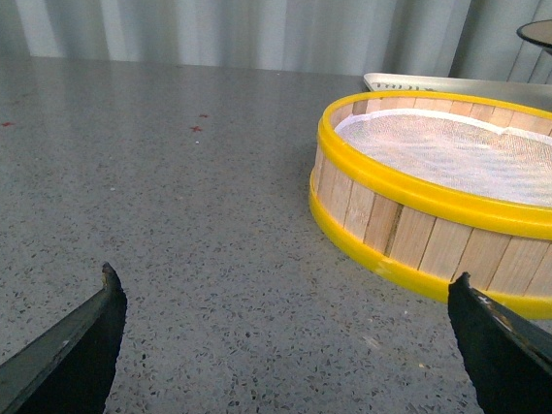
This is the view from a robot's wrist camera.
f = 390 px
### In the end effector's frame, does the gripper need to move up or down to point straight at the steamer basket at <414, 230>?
down

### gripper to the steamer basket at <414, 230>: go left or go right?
right

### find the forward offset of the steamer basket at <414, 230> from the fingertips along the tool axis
0.101 m

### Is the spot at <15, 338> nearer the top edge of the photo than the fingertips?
no

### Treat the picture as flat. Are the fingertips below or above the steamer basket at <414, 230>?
below

